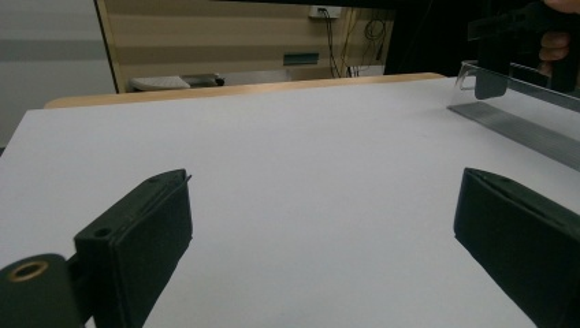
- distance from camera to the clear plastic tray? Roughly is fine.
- roughly 362 mm
